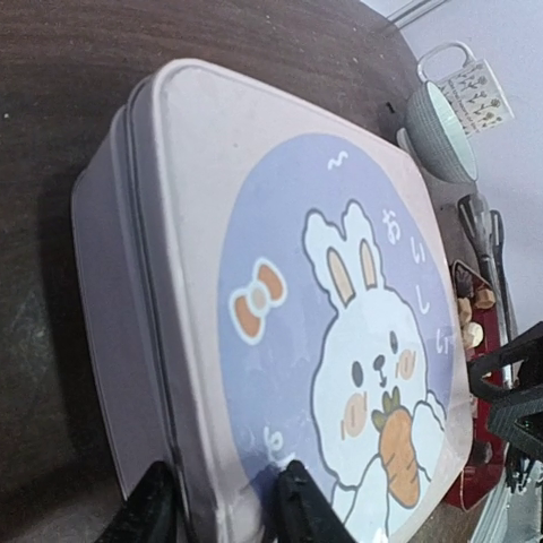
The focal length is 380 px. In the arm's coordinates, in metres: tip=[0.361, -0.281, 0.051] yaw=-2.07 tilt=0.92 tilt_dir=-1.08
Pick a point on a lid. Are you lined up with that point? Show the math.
Lid: at (306, 311)
Where the gripper would land if lowered vertically: (226, 480)
Gap right in the picture ~ 0.021 m
Gap up in the picture ~ 0.048 m
Picture right, in the arm's axes = (cos(yaw), sin(yaw)) = (cos(-2.07), sin(-2.07)) = (-0.479, -0.878)
Picture up, in the arm's axes = (-sin(yaw), cos(yaw)) = (0.878, -0.479)
Move = gap right * picture right + gap up * picture up = 0.021 * (-0.479, -0.878) + 0.048 * (0.878, -0.479) = (0.032, -0.041) m
Goal = tip + move = (0.361, -0.281) + (0.032, -0.041) = (0.393, -0.322) m
Length of the move = sqrt(0.032**2 + (-0.041)**2) = 0.052 m
Lined up (within 0.02 m)? 0.052 >= 0.02, so no
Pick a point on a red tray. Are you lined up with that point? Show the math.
Red tray: at (476, 481)
Where the gripper would land if lowered vertically: (226, 480)
Gap right in the picture ~ 0.362 m
Gap up in the picture ~ -0.085 m
Picture right, in the arm's axes = (cos(yaw), sin(yaw)) = (cos(-2.07), sin(-2.07)) = (-0.479, -0.878)
Picture up, in the arm's axes = (-sin(yaw), cos(yaw)) = (0.878, -0.479)
Move = gap right * picture right + gap up * picture up = 0.362 * (-0.479, -0.878) + (-0.085) * (0.878, -0.479) = (-0.248, -0.277) m
Goal = tip + move = (0.361, -0.281) + (-0.248, -0.277) = (0.113, -0.558) m
Length of the move = sqrt((-0.248)**2 + (-0.277)**2) = 0.372 m
Lined up (within 0.02 m)? 0.372 >= 0.02, so no
